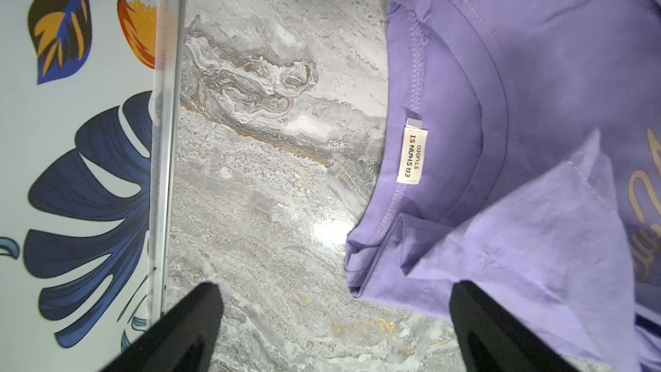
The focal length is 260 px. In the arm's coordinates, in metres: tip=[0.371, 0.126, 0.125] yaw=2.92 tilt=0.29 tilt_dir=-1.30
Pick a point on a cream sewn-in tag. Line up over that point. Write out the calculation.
Cream sewn-in tag: pixel (416, 135)
Spot straight below the gripper: (356, 185)
Error right in the image ≈ 0.043 m
Error up in the image ≈ 0.038 m
Image right, in the arm's axes = (cos(yaw), sin(yaw)) = (cos(2.92), sin(2.92)) = (-0.976, 0.220)
Image up, in the arm's axes = (-sin(yaw), cos(yaw)) = (-0.220, -0.976)
Move = error right × image right + error up × image up = 0.043 × (-0.976, 0.220) + 0.038 × (-0.220, -0.976) = (-0.050, -0.028) m
New position = tip + move = (0.371, 0.126) + (-0.050, -0.028) = (0.321, 0.098) m
Length of the move = √((-0.050)² + (-0.028)²) = 0.057 m
Lined up before moving (within 0.02 m)? 0.057 ≥ 0.02, so no
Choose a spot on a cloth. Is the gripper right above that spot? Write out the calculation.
Cloth: pixel (553, 31)
Spot straight below the gripper: (356, 185)
Error right in the image ≈ 0.123 m
Error up in the image ≈ 0.103 m
Image right, in the arm's axes = (cos(yaw), sin(yaw)) = (cos(2.92), sin(2.92)) = (-0.976, 0.220)
Image up, in the arm's axes = (-sin(yaw), cos(yaw)) = (-0.220, -0.976)
Move = error right × image right + error up × image up = 0.123 × (-0.976, 0.220) + 0.103 × (-0.220, -0.976) = (-0.143, -0.073) m
New position = tip + move = (0.371, 0.126) + (-0.143, -0.073) = (0.228, 0.053) m
Length of the move = √((-0.143)² + (-0.073)²) = 0.161 m
Lined up (within 0.02 m)? 0.161 ≥ 0.02, so no
